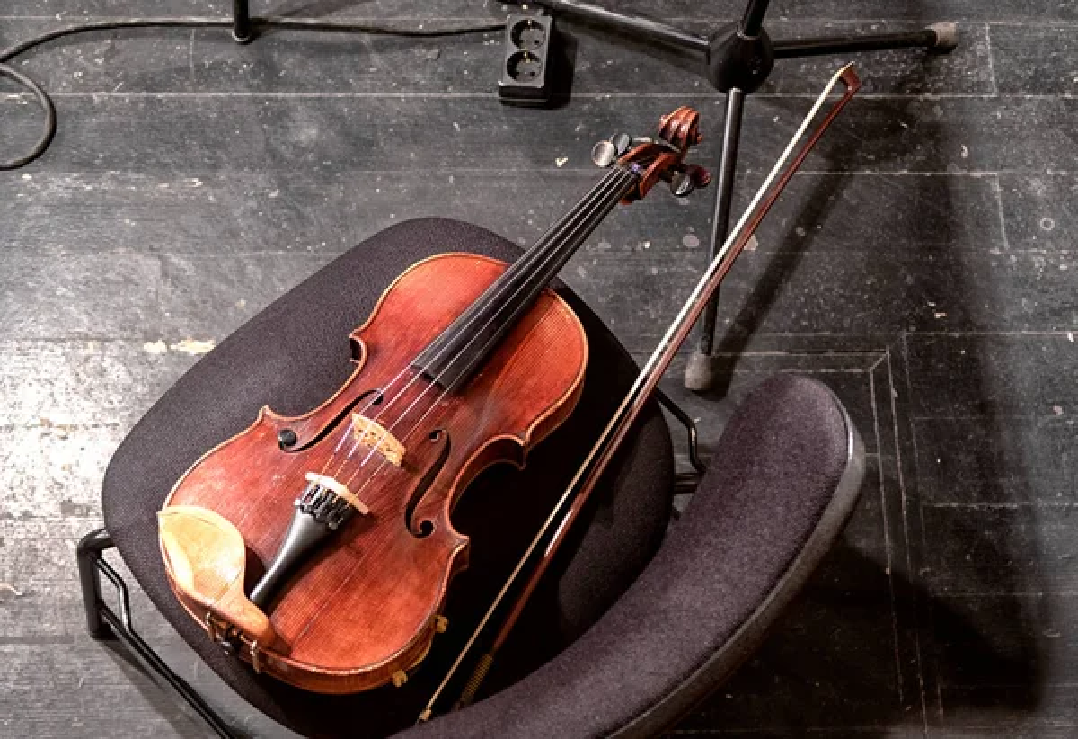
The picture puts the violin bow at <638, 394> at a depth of 1.54 metres.
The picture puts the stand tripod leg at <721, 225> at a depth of 1.85 metres.
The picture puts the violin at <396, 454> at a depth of 1.41 metres.
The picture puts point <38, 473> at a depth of 1.83 metres.
